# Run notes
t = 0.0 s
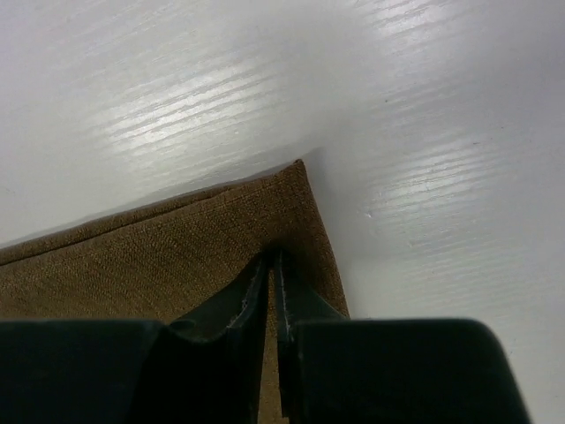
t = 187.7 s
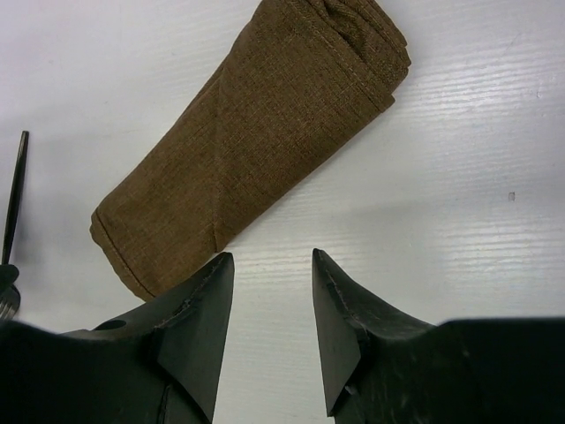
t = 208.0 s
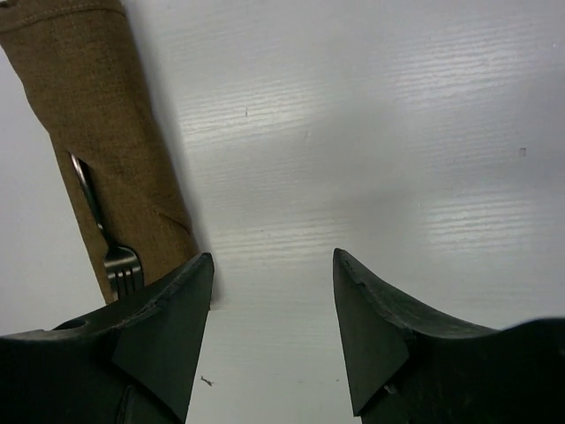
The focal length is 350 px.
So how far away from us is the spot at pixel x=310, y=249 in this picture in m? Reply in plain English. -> The camera depth at the spot at pixel x=310, y=249 is 0.243 m.
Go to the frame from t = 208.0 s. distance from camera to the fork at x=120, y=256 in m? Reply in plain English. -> The fork at x=120, y=256 is at a depth of 0.260 m.
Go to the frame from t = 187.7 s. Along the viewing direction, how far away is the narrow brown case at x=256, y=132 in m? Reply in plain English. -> The camera depth at the narrow brown case at x=256, y=132 is 0.206 m.
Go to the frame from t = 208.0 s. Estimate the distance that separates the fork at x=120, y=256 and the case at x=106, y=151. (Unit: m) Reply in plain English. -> The real-world distance between the fork at x=120, y=256 and the case at x=106, y=151 is approximately 0.080 m.
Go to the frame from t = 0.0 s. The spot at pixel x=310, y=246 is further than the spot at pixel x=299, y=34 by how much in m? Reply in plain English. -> Taking the spot at pixel x=299, y=34 as the reference, the spot at pixel x=310, y=246 is farther away by 0.024 m.
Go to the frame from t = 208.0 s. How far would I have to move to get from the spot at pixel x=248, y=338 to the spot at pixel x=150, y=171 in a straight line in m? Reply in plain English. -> Going straight from the spot at pixel x=248, y=338 to the spot at pixel x=150, y=171 covers 0.148 m.
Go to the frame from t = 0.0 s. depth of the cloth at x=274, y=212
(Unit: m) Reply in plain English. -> The z-distance from the camera to the cloth at x=274, y=212 is 0.138 m.
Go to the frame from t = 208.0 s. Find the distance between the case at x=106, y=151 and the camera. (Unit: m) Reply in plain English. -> Relative to the camera, the case at x=106, y=151 sits at a depth of 0.228 m.
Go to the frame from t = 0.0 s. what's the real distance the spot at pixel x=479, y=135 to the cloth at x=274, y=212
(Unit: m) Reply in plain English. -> From the spot at pixel x=479, y=135 to the cloth at x=274, y=212 it is 0.081 m.
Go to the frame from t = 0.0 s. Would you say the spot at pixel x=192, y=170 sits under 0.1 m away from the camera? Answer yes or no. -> No
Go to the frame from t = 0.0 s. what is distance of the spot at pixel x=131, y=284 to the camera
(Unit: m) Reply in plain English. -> Measured from the camera, the spot at pixel x=131, y=284 is 0.160 m away.
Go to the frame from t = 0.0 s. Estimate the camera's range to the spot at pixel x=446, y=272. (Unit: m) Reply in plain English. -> The depth of the spot at pixel x=446, y=272 is 0.149 m.
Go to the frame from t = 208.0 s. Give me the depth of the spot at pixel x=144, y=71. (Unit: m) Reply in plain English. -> The spot at pixel x=144, y=71 has a depth from the camera of 0.235 m.
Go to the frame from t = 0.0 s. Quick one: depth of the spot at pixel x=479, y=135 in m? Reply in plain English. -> The camera depth at the spot at pixel x=479, y=135 is 0.125 m.
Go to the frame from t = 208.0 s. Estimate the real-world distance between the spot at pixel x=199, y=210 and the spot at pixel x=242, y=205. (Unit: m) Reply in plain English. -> A string stretched from the spot at pixel x=199, y=210 to the spot at pixel x=242, y=205 would measure 0.034 m.
